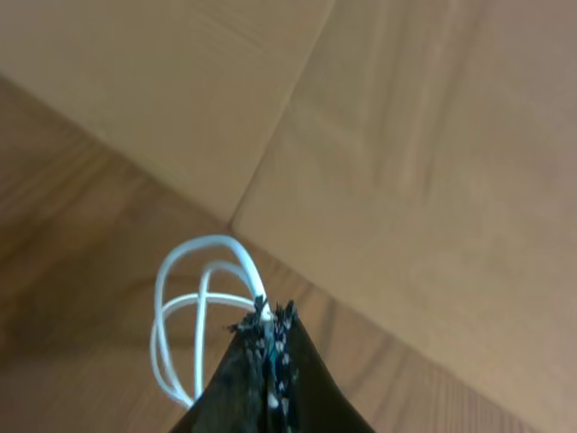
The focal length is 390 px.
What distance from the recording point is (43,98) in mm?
345

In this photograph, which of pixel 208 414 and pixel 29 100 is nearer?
pixel 208 414

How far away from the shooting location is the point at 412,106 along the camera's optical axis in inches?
8.93

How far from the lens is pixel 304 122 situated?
0.851 ft

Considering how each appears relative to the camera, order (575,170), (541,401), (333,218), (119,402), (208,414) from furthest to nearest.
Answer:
(541,401) → (333,218) → (119,402) → (575,170) → (208,414)

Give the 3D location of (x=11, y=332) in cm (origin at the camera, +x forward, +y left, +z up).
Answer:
(24.8, 18.6, -7.8)

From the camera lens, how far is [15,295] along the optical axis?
26.3cm

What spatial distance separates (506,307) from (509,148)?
0.131m

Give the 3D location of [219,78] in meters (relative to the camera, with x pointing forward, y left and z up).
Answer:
(0.262, 0.047, 0.094)

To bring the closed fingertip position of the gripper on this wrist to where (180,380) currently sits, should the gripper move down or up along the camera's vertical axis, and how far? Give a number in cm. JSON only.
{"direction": "down", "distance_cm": 8.1}

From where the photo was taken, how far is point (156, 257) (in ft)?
1.054

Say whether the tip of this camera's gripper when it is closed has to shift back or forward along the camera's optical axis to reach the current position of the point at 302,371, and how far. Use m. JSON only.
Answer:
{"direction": "back", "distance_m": 0.025}

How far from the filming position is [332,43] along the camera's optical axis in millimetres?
221

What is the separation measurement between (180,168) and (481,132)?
230 mm

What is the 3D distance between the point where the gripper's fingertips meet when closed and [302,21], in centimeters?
19.0

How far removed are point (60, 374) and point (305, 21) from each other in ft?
0.877

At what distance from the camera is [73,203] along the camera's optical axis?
323 mm

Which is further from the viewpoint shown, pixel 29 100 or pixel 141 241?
pixel 29 100

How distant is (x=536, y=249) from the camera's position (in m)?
0.255

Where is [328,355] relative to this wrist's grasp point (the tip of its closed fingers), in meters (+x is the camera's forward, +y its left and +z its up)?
(0.229, -0.039, -0.080)

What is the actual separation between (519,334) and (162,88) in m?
0.327

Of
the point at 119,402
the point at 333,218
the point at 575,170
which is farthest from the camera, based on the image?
the point at 333,218

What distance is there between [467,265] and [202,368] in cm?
20.2

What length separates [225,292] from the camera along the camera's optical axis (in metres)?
0.323

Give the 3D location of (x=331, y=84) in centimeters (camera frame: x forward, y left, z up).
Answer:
(23.6, -2.5, 7.9)

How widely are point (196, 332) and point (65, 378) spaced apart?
0.091 meters

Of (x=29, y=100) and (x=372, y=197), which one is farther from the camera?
(x=29, y=100)
